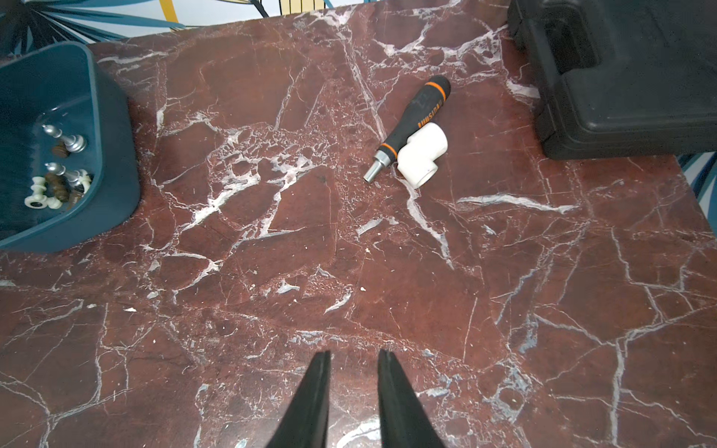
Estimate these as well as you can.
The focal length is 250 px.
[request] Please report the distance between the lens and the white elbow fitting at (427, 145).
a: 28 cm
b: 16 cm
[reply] a
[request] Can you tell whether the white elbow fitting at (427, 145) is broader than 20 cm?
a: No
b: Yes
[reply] a
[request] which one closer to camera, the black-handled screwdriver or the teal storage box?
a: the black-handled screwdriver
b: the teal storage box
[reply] a
